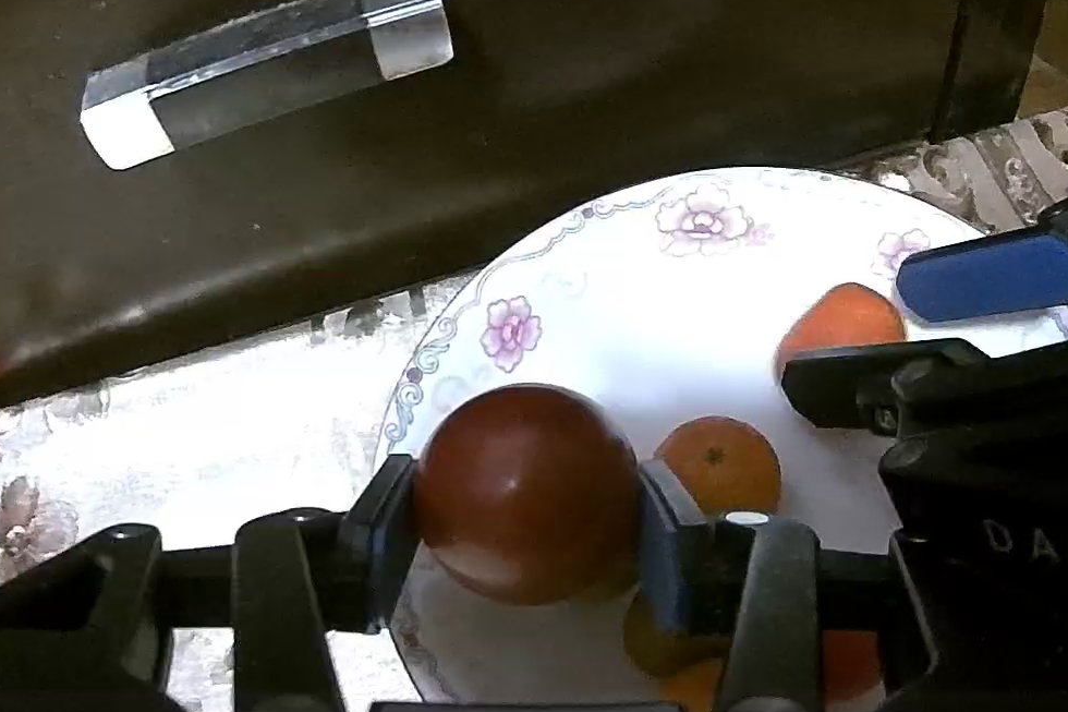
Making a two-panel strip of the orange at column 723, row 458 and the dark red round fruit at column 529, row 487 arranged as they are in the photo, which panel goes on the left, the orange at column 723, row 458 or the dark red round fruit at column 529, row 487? the dark red round fruit
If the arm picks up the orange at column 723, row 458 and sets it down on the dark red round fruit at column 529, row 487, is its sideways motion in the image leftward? yes
